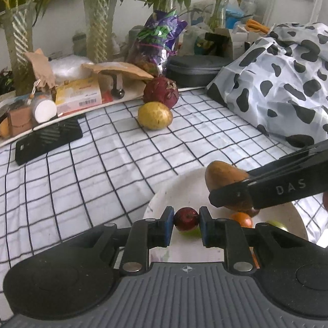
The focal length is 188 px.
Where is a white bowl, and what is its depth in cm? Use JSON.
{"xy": [178, 189], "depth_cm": 23.0}
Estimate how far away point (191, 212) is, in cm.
13.8
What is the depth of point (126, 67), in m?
0.379
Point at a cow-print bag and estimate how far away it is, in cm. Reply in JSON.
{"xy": [289, 83], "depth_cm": 43.7}
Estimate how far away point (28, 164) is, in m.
0.237
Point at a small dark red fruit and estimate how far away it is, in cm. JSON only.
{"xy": [186, 218], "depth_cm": 13.5}
